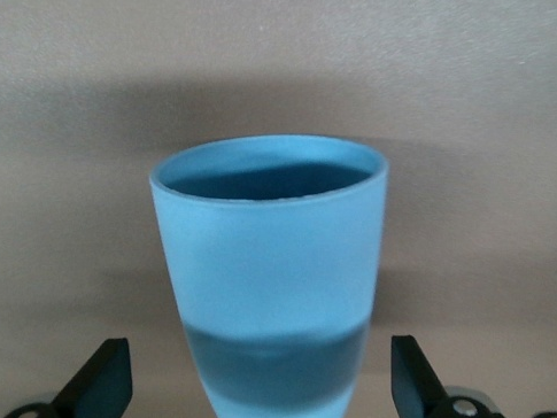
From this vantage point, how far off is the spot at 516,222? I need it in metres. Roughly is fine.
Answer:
The distance from the camera to the spot at 516,222 is 0.18 m.
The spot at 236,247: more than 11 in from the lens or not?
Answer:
No
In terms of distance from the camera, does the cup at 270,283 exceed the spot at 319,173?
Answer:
No
